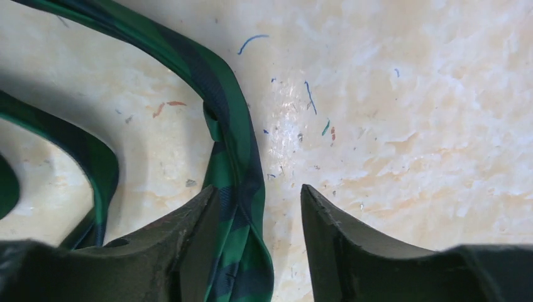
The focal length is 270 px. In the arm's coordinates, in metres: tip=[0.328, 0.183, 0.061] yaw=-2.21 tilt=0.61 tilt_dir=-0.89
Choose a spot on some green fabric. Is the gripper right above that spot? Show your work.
Green fabric: at (241, 280)
Where the gripper would land: (251, 170)
Gap right in the picture ~ -0.008 m
Gap up in the picture ~ -0.092 m
Picture right, in the arm's axes = (cos(yaw), sin(yaw)) = (cos(-2.21), sin(-2.21)) = (-0.597, -0.803)
Picture up, in the arm's axes = (-sin(yaw), cos(yaw)) = (0.803, -0.597)
Move = gap right * picture right + gap up * picture up = -0.008 * (-0.597, -0.803) + (-0.092) * (0.803, -0.597) = (-0.069, 0.061) m
New position = tip + move = (0.328, 0.183) + (-0.069, 0.061) = (0.259, 0.244) m
Length of the move = sqrt((-0.069)**2 + 0.061**2) = 0.092 m
Lined up (within 0.02 m)? 0.092 >= 0.02, so no
